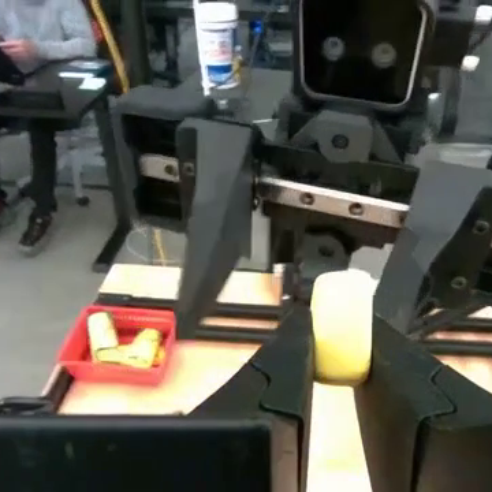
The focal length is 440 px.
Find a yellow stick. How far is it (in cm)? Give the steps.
Position in the image: (343, 328)
Opposite edges: (337, 385), (345, 271)
Size in pixels = √((345 - 337)² + (385 - 271)²) = 114 px
True size ≈ 2.3 cm
Distance = focal length × true size / size in pixels = 440 × 2.3 / 114 = 8.9 cm
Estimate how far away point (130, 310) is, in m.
0.709
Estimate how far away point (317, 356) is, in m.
0.087
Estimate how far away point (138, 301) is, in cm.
75.1
